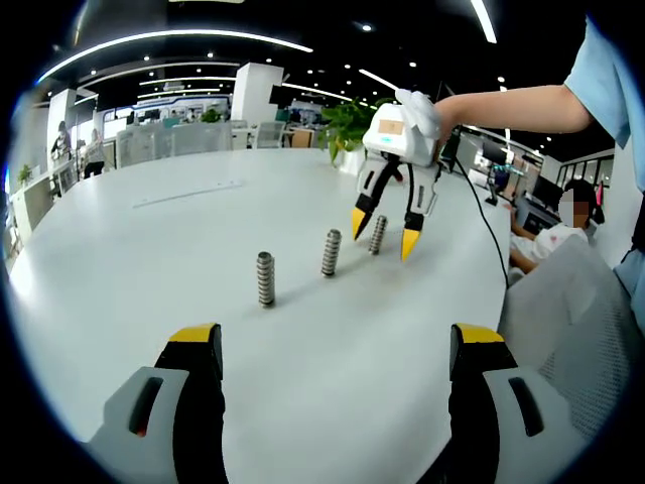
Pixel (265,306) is 0 mm above the tabletop.
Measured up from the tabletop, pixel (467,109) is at 236 mm.
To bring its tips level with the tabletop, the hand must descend 55 mm.
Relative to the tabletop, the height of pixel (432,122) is 187 mm.
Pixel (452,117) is 215 mm above the tabletop.
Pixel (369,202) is 71 mm above the tabletop.
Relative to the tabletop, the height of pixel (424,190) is 111 mm.
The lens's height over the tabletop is 161 mm.
